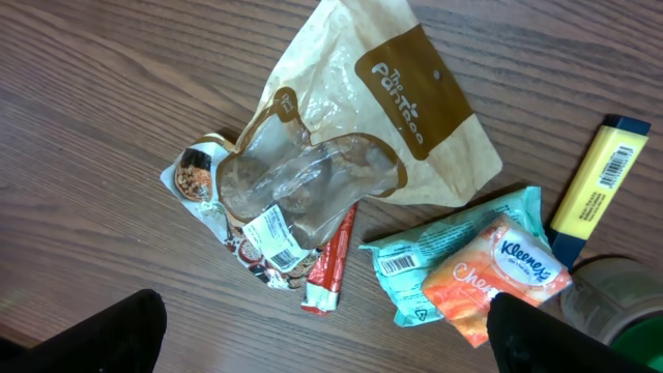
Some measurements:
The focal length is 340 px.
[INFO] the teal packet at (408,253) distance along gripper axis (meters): 0.133
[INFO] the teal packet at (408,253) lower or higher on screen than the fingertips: higher
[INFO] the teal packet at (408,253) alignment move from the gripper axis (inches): 2.3 to the right, then 3.0 down
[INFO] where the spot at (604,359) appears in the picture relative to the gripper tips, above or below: below
